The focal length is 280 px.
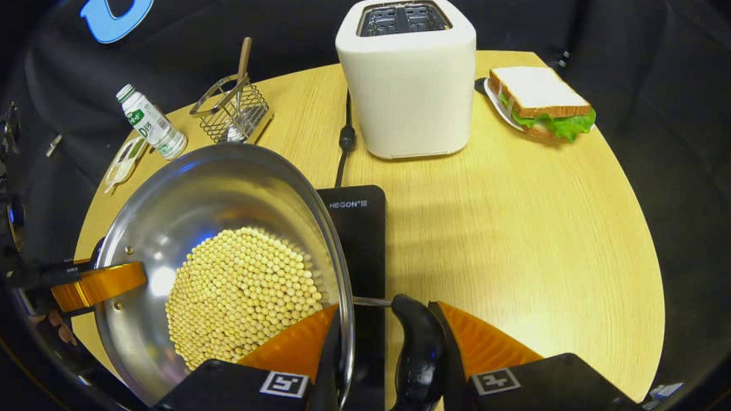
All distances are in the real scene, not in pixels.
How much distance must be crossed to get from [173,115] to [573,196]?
0.911m

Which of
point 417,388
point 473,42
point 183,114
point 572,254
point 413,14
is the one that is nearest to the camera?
point 417,388

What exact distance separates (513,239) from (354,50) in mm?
243

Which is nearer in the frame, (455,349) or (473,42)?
(455,349)

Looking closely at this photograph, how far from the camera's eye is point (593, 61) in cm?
42.7

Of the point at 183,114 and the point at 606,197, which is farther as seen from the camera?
the point at 183,114

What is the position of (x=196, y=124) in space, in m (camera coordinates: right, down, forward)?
(-0.397, -0.203, 0.508)

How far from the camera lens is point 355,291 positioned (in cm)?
19.9

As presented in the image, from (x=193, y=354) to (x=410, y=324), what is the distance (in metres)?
0.200

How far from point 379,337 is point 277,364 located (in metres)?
0.117

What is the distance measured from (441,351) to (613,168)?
337 millimetres

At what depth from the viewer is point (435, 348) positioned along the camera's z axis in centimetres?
9.2

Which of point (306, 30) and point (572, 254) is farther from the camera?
point (306, 30)

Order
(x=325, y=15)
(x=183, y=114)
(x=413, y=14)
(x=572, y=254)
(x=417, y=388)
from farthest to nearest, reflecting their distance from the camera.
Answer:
(x=183, y=114), (x=325, y=15), (x=413, y=14), (x=572, y=254), (x=417, y=388)

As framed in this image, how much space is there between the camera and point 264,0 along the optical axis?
0.418 meters

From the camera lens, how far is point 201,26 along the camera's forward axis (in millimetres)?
450

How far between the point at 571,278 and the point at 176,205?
385mm

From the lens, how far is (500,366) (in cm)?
6.9

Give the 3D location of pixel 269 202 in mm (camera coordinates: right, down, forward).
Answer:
(-74, -2, 198)

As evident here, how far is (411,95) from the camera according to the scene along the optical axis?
218 mm

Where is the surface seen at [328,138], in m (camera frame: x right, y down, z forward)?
(-0.054, -0.107, 0.371)

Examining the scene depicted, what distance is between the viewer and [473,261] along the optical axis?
0.766 ft

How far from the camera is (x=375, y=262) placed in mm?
208
